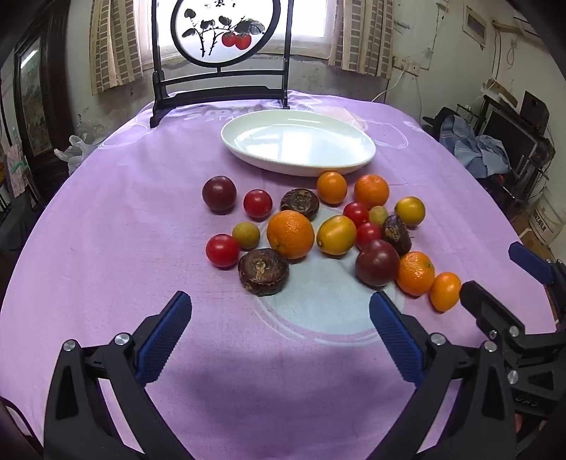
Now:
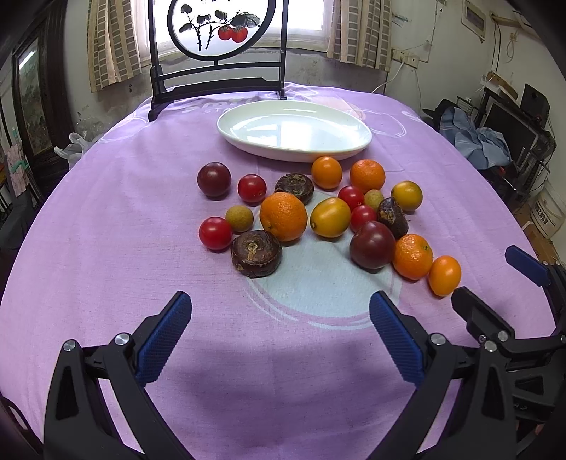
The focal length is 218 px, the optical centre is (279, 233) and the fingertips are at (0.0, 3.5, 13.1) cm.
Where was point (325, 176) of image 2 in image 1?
[331, 191]
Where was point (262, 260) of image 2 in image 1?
[271, 279]
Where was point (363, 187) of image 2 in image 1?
[368, 202]
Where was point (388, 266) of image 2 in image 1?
[392, 284]
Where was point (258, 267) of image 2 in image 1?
[266, 286]
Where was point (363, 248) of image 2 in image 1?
[368, 266]
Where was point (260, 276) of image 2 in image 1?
[268, 294]
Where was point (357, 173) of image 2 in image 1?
[362, 189]
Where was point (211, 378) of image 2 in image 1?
[222, 395]
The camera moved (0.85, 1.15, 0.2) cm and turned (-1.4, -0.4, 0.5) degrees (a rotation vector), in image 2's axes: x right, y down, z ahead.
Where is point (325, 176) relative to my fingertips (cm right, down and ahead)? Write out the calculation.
Same point in image 1: (331, 191)
Lens distortion: small
Corrected for the turn = (331, 191) rotated by (1.4, 0.4, -0.5) degrees = (332, 185)
Disparity in y = 185 - 176 = 9 px, too small to triangulate
Depth by eye: about 24.2 cm
Right of the camera: about 5.3 cm
Down from the camera: about -6.6 cm
Offset = (right, down, depth) - fingertips = (5.3, -6.6, 24.2) - (0.0, 3.5, 13.1) = (5.3, -10.1, 11.1) cm
Between the fingers? no
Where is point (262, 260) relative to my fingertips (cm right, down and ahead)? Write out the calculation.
Same point in image 1: (271, 279)
Lens distortion: small
Corrected for the turn = (271, 279) rotated by (1.4, 0.4, -0.5) degrees = (273, 274)
Disparity in y = 274 - 260 = 14 px
Pixels from centre = 274 - 233 = 41 px
Depth = (focal length * move down - pixels from centre * move ahead) / disparity = (218 * 1.15 - 41 * 0.2) / 14 = (250.7 - 8.2) / 14 = 242.5 / 14 = 17.3 cm
Right of the camera = (x - centre x) * depth / focal length = (262 - 279) * 17.3 / 218 = -1.3 cm
Down from the camera = (y - centre y) * depth / focal length = (260 - 233) * 17.3 / 218 = 2.1 cm
Offset = (right, down, depth) - fingertips = (-1.3, 2.1, 17.3) - (0.0, 3.5, 13.1) = (-1.3, -1.4, 4.2) cm
Between the fingers? no
